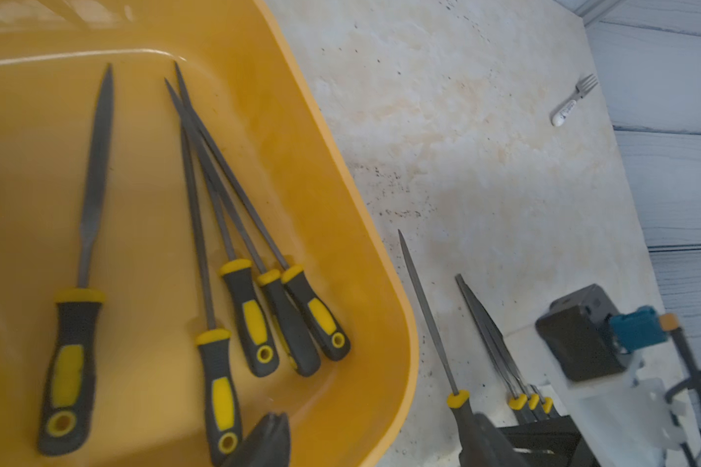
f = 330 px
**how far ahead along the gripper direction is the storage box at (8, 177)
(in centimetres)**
7.9 centimetres.

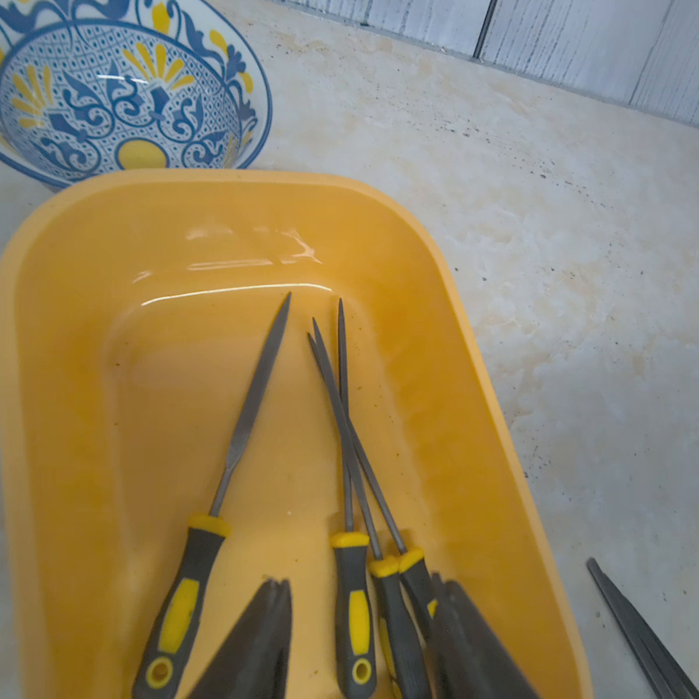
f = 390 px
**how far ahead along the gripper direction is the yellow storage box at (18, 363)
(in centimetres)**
3.4 centimetres.

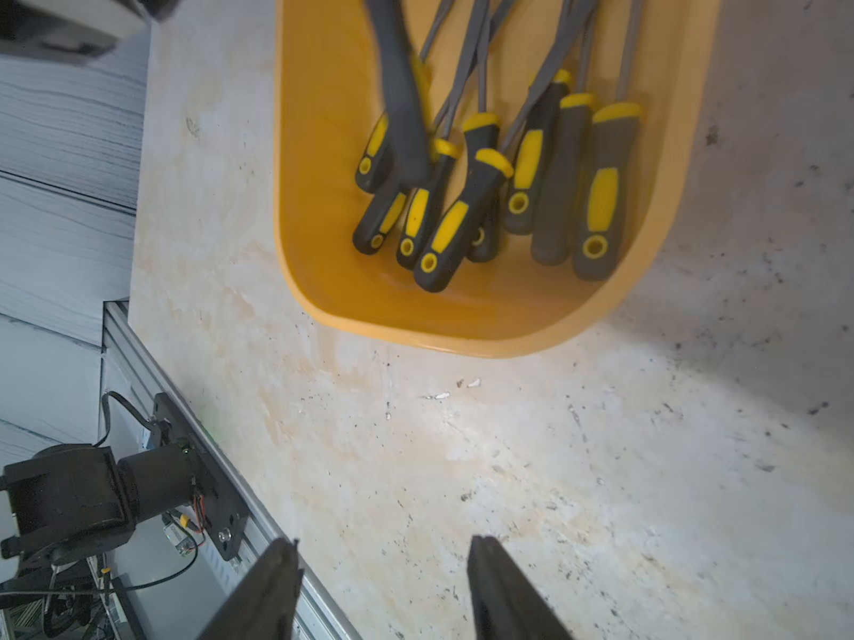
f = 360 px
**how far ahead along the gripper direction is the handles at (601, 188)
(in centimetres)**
8.6 centimetres.

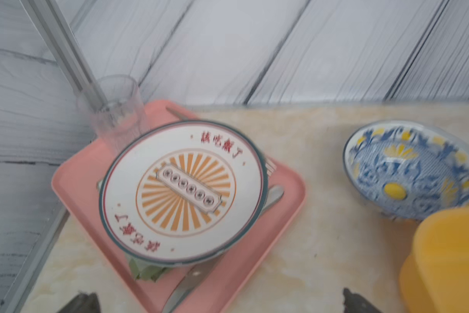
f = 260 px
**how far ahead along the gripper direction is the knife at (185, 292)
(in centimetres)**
10.1 centimetres.

